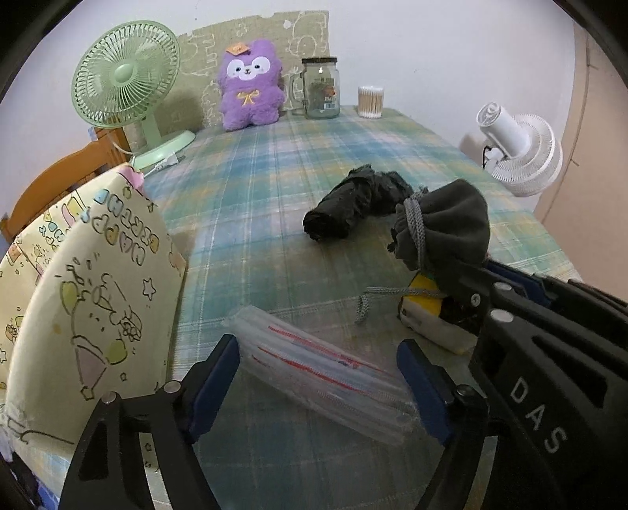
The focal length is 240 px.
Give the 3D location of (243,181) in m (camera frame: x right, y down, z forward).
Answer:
(-0.084, -0.089, 0.271)

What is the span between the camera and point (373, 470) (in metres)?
0.08

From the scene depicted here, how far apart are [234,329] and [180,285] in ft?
0.27

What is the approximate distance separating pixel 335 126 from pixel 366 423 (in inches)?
17.76

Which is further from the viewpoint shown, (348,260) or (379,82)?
(379,82)

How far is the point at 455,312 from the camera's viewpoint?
0.11 m

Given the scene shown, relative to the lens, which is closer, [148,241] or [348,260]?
[148,241]

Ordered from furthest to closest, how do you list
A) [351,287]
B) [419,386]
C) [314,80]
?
1. [314,80]
2. [351,287]
3. [419,386]

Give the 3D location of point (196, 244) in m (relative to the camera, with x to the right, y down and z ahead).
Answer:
(-0.104, -0.010, 0.197)

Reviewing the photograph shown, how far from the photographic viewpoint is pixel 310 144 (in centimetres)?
34.0

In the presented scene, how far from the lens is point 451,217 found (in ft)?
0.35

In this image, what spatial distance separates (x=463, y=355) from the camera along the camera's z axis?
11.5 cm

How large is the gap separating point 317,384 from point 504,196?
0.31m

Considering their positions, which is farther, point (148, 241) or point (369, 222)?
point (369, 222)

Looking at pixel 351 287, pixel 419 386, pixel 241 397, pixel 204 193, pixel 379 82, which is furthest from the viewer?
pixel 379 82

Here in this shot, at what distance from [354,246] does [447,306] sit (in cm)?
8.7

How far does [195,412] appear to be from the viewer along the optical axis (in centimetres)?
5.8

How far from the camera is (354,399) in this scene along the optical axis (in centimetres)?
9.3

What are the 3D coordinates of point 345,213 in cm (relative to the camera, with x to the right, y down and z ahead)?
(2.2, -3.0, 16.8)

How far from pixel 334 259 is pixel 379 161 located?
0.593ft

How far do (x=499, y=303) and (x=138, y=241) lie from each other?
0.557 feet

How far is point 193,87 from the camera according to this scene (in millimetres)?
432

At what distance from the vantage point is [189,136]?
0.45m
